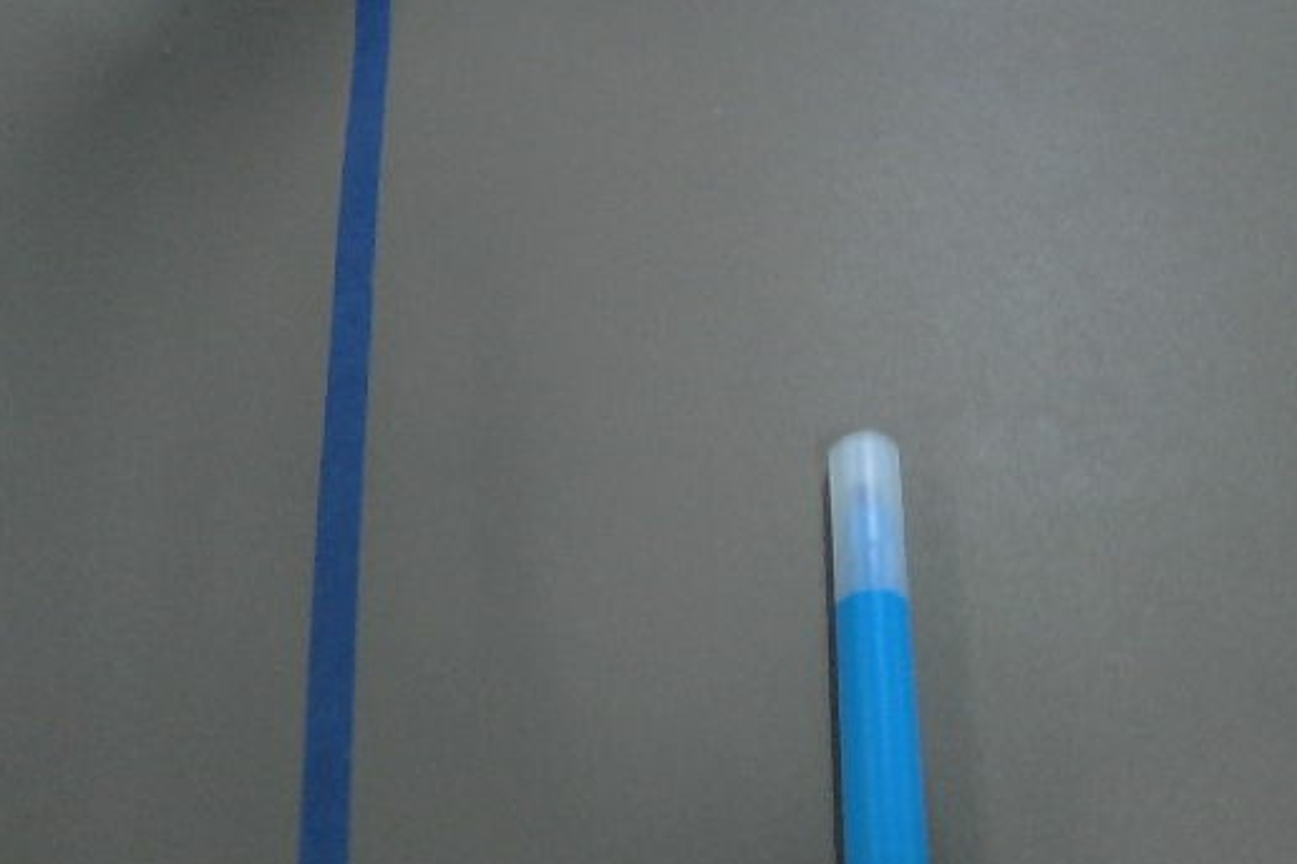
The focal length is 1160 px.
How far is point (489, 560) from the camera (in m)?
0.255
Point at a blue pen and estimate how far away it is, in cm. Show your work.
Location: (877, 726)
Edge pixels: (841, 737), (919, 734)
Size in the image = √((919 − 841)² + (737 − 734)²) = 78 px
True size ≈ 1.5 cm
Depth = focal length × true size ÷ size in the image = 1160 × 1.5 ÷ 78 = 22.3 cm
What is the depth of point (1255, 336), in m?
0.273
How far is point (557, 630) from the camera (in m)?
0.247
